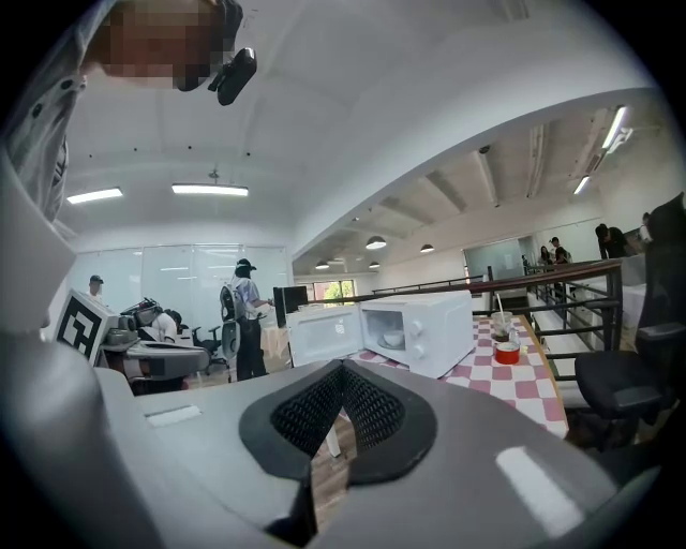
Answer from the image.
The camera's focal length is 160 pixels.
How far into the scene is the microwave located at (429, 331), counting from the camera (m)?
About 0.41 m
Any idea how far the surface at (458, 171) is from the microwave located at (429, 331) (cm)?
About 466 cm
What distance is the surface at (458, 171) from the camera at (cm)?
About 313 cm
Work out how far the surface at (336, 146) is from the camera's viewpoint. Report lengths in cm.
About 218 cm
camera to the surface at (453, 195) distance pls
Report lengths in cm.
About 410 cm
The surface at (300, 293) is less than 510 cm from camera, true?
Yep
